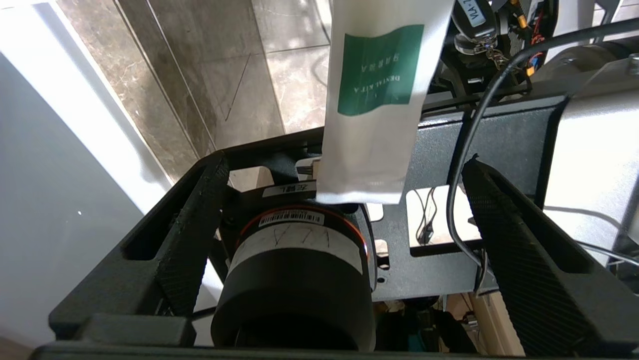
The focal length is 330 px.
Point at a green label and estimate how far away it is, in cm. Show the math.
Position in the image: (380, 58)
Endpoints: (343, 65), (414, 73)
Size in pixels = √((414 − 343)² + (73 − 65)²) = 71 px
Real size ≈ 2.4 cm
Depth = focal length × real size ÷ size in pixels = 330 × 2.4 ÷ 71 = 11.2 cm
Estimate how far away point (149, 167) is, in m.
0.47
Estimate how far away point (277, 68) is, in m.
1.02
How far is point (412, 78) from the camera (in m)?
0.11
